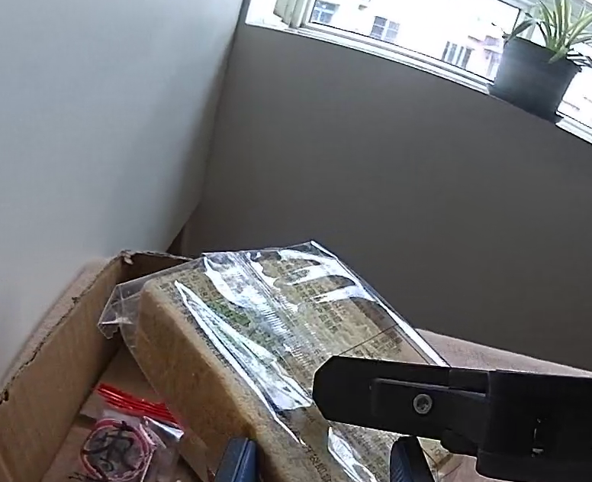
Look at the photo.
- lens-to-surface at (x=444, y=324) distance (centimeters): 88.9
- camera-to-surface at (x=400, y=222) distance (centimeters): 80.7
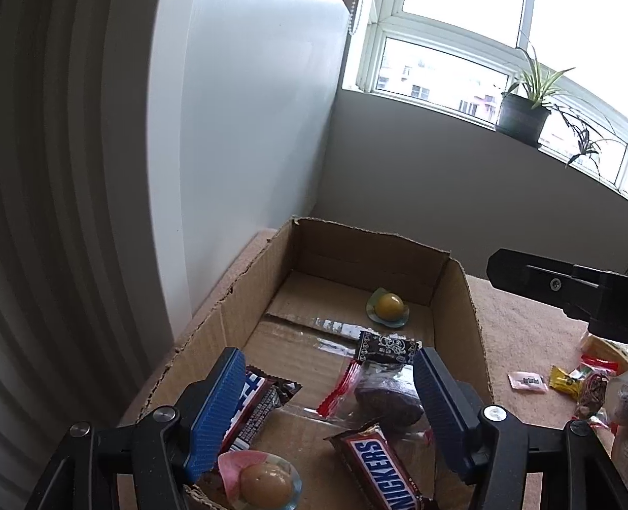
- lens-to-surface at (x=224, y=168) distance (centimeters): 26.9
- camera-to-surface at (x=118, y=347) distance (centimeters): 25.9
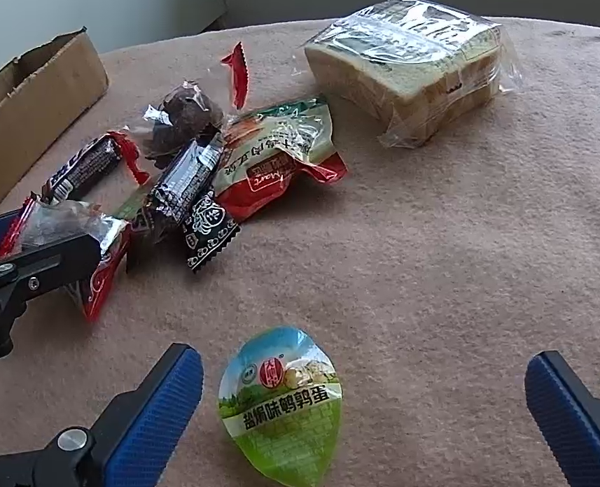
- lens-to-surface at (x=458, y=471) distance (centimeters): 10.9
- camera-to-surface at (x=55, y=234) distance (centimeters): 18.8
